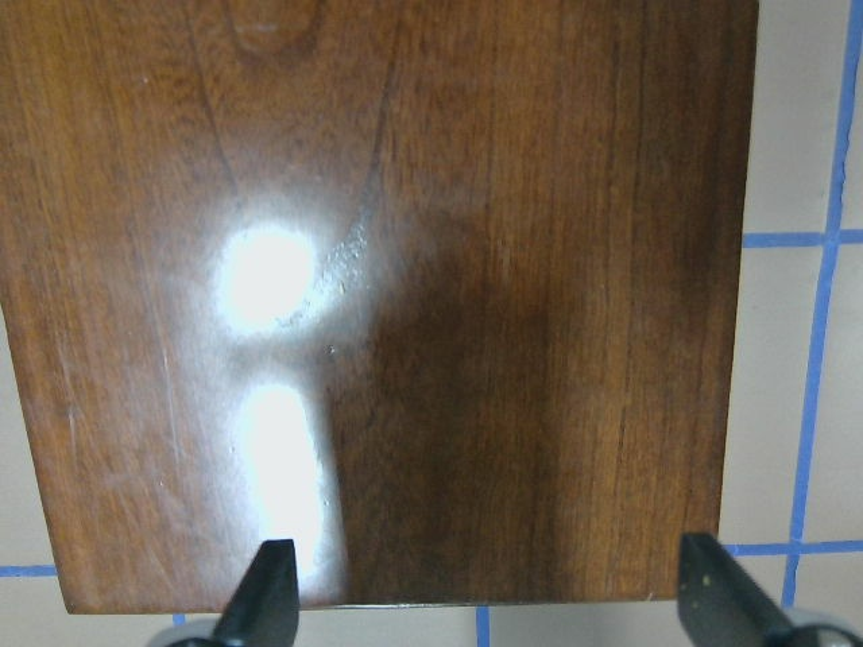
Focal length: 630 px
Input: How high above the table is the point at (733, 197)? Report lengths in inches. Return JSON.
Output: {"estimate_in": 0.0}
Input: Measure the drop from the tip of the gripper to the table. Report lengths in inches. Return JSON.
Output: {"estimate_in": 2.9}
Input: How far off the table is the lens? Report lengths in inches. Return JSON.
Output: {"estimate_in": 8.4}
